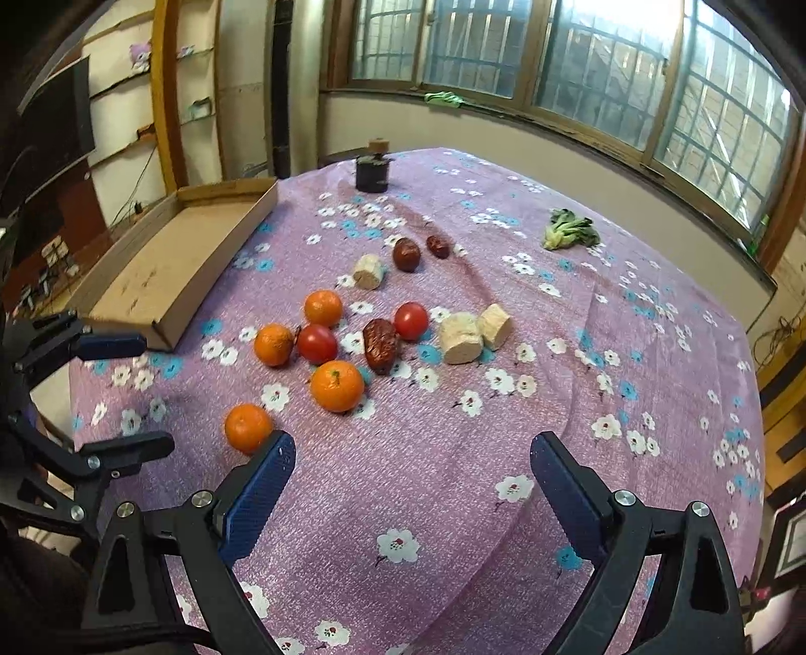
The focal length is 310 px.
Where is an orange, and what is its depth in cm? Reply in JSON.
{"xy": [337, 383], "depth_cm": 19.6}
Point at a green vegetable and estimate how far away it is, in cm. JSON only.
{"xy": [566, 231], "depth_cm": 41.2}
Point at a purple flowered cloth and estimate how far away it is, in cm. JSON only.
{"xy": [412, 530], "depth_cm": 16.5}
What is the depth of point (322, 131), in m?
1.762
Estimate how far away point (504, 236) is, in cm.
40.7
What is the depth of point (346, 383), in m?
0.198
